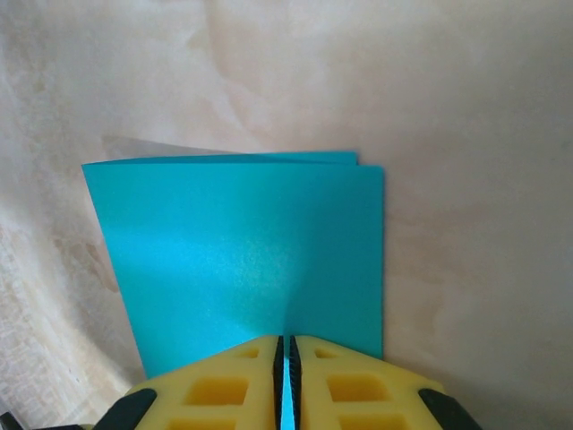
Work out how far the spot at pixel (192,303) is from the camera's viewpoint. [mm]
Approximately 109 mm.

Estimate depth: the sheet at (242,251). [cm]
Depth: 9.0 cm.

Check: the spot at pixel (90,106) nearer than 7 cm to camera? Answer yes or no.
no

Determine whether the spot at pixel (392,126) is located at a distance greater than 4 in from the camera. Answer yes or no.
no

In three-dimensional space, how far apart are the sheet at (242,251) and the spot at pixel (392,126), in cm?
Approximately 4.7 cm.

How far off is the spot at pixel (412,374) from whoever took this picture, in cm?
About 6.8 cm from the camera.

